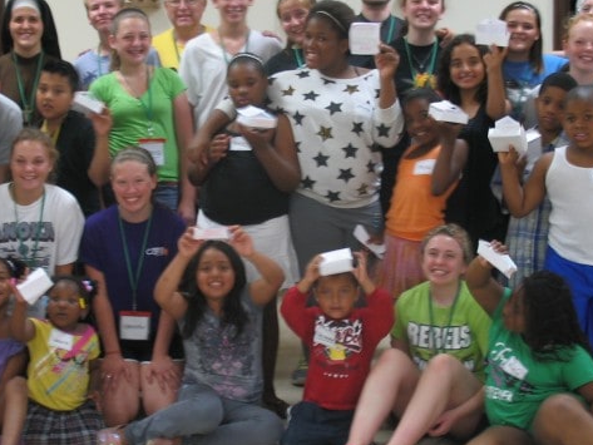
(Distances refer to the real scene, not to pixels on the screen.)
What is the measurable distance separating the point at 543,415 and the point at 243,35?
228cm

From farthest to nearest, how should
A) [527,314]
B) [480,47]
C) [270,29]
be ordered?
[270,29] → [480,47] → [527,314]

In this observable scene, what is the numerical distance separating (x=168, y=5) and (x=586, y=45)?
1944 mm

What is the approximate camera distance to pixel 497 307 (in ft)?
12.9

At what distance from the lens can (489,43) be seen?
4.12 m

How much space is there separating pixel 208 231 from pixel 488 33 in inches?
49.5

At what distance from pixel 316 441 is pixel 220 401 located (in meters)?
0.37

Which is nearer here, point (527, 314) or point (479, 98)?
point (527, 314)

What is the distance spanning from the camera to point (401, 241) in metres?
4.37

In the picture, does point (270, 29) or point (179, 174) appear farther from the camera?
point (270, 29)

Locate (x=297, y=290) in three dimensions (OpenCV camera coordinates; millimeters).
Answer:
(4, 238, 3956)

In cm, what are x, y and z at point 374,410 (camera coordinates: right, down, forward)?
(26, 63, 376)

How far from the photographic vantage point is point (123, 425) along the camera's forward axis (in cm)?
411

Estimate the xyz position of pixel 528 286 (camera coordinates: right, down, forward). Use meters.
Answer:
(0.74, 0.21, 3.63)

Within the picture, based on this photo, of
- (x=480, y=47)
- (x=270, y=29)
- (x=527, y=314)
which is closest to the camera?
(x=527, y=314)

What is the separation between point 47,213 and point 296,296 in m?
1.01

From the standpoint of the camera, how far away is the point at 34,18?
15.0ft

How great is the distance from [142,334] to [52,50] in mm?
1382

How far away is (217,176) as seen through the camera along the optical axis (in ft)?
14.5

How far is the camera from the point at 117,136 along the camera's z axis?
181 inches

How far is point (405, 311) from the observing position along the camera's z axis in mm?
4007

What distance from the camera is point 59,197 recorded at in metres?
4.24

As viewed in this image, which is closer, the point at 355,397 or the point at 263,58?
the point at 355,397
